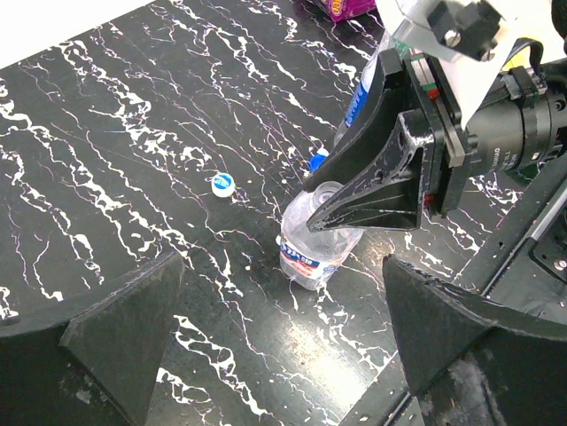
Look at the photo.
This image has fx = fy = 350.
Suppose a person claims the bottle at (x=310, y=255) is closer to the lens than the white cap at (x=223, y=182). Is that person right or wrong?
right
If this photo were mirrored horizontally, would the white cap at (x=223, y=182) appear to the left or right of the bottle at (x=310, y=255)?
right
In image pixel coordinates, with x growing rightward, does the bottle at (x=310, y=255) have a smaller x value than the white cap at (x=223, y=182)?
no
